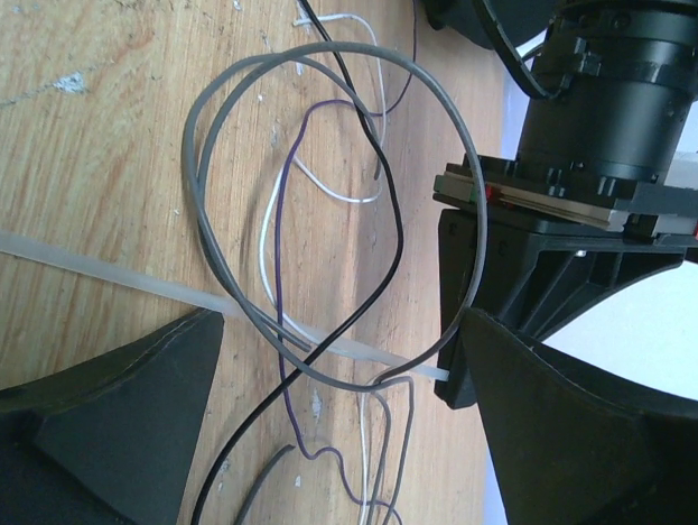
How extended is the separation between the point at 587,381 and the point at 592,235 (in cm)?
9.2

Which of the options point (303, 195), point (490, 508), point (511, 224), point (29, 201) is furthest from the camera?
point (490, 508)

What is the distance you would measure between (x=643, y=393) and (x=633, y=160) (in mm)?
108

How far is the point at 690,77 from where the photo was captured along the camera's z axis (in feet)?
0.497

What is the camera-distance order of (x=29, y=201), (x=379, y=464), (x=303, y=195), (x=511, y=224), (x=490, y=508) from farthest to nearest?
(x=490, y=508) → (x=379, y=464) → (x=303, y=195) → (x=511, y=224) → (x=29, y=201)

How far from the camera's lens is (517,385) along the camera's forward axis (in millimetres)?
104

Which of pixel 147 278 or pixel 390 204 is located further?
pixel 390 204

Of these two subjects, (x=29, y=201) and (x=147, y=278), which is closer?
(x=29, y=201)

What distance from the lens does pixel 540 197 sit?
15.1 cm

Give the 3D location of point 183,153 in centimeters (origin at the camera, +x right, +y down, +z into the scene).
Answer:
(-5.4, -3.6, 14.3)

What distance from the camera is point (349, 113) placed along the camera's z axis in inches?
9.43

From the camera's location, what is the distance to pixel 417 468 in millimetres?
348

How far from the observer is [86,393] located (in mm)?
75

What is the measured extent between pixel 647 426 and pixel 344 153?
20.0 cm

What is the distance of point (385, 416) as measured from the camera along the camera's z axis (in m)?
0.293

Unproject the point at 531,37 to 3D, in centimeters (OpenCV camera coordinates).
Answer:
(18.7, -23.0, 44.6)

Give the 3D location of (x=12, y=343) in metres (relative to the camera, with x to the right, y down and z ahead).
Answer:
(-0.079, 0.019, 0.103)

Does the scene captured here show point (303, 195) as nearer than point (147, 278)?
No

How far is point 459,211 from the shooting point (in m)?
0.186

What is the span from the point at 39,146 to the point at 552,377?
0.128 m

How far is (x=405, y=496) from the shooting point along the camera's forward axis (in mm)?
327

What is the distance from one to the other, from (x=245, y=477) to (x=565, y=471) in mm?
132

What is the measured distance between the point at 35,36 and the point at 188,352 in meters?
0.086
